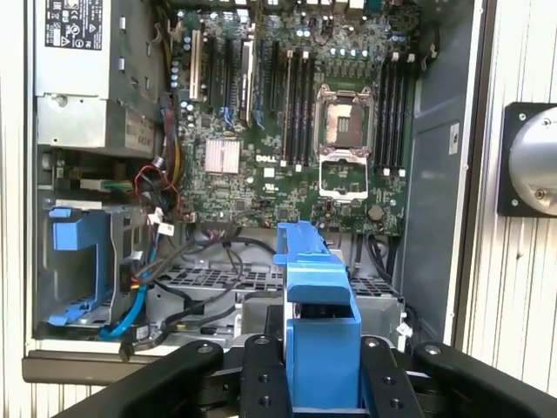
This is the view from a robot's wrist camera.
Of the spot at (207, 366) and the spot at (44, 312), the spot at (207, 366) is higher.
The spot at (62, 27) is 147 mm above the table.
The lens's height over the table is 469 mm.
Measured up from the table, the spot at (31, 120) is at 149 mm.
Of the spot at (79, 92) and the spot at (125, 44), the spot at (79, 92) is higher.
